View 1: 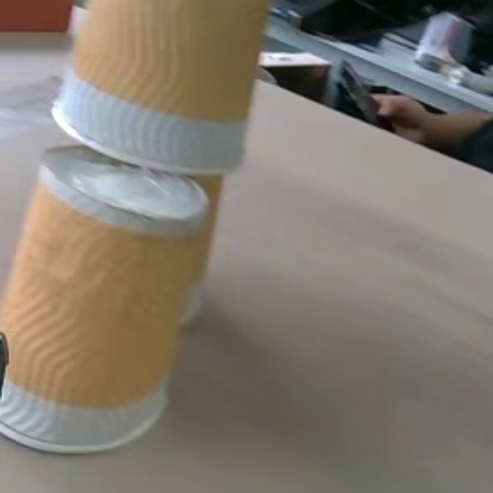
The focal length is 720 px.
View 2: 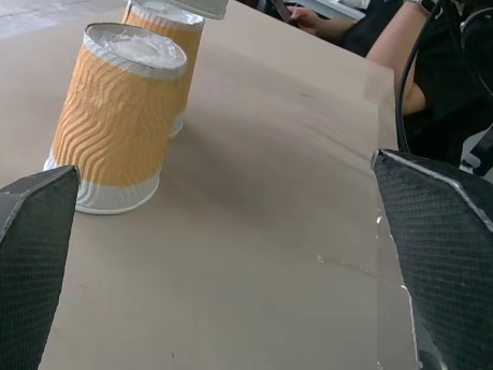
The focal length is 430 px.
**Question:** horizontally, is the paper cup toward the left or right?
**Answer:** Left.

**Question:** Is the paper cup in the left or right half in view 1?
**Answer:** Left.

